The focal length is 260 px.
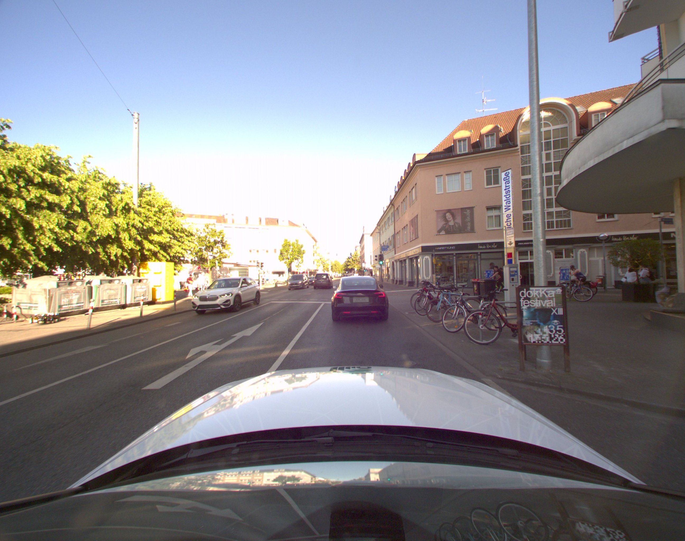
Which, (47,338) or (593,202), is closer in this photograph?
(47,338)

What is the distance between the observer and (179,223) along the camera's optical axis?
1653 cm

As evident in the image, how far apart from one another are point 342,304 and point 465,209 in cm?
1821

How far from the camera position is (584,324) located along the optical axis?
656 cm

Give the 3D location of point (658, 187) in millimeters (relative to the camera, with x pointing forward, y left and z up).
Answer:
(6931, -8427, 2187)

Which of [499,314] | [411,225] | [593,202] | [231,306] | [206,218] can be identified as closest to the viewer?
[499,314]

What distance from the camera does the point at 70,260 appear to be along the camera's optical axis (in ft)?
39.0

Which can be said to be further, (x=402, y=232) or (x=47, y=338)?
(x=402, y=232)

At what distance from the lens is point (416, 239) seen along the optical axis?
80.3 feet

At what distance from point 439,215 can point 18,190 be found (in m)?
23.7

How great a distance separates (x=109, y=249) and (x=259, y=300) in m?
7.49

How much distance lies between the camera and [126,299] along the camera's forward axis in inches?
494

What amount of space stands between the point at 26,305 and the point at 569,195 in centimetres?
1901

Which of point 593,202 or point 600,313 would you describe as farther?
point 593,202

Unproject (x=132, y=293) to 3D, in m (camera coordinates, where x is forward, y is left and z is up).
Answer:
(12.81, 10.75, -1.23)

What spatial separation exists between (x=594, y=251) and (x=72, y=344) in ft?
92.0

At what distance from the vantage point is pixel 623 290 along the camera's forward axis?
11.4 m

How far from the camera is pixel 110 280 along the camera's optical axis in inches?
463

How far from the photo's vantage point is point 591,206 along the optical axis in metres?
9.18

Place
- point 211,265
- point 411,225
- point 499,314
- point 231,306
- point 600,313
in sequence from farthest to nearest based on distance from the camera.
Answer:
point 211,265
point 411,225
point 231,306
point 600,313
point 499,314

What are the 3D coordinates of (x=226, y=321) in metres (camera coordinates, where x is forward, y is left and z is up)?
(8.87, 4.19, -1.79)

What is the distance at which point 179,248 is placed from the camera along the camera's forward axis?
54.2 feet

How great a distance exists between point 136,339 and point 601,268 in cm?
2665
